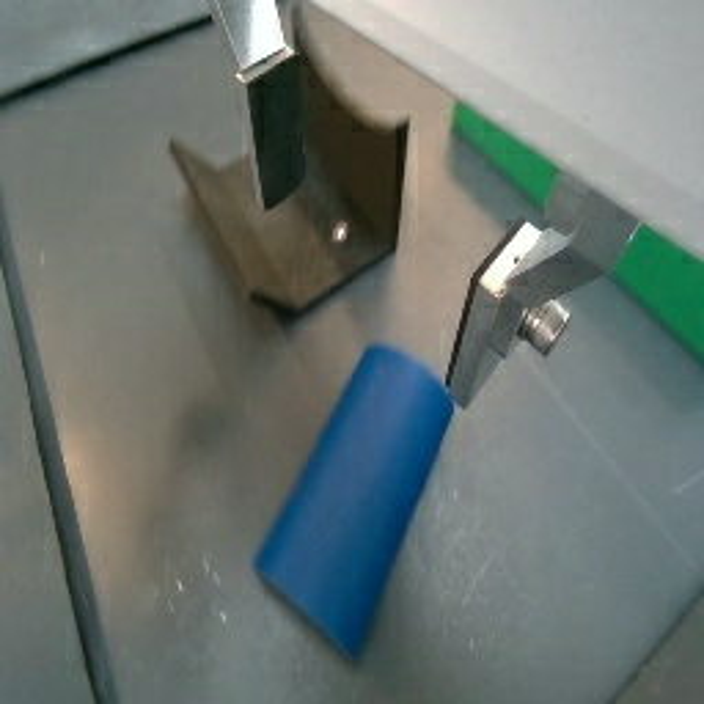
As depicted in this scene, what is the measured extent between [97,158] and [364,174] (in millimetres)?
217

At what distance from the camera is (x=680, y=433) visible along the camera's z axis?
231 millimetres

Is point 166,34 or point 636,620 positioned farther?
point 166,34

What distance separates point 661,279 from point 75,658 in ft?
1.102

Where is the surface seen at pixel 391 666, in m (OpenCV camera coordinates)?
(0.021, 0.103, 0.186)

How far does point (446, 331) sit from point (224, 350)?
0.442 ft

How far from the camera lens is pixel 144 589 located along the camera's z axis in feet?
0.657

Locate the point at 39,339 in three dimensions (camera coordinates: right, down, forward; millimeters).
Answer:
(-188, -6, 263)

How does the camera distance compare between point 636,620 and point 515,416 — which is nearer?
point 636,620

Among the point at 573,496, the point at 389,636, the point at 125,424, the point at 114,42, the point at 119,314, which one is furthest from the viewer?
the point at 114,42

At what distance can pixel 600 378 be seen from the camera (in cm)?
24.7

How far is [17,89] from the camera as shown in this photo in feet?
1.207

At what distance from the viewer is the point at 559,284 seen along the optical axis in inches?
3.73

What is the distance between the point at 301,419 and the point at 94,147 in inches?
10.00

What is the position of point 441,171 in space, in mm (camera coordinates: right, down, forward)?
(74, -102, 324)

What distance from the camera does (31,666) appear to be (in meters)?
0.168

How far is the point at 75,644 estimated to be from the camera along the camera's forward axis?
0.181m

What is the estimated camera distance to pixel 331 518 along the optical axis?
0.179 m

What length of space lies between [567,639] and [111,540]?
0.217 metres

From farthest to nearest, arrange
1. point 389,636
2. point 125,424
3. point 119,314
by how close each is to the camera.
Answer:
point 119,314, point 125,424, point 389,636

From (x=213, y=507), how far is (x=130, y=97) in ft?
0.972

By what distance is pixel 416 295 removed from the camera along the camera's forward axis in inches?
10.78
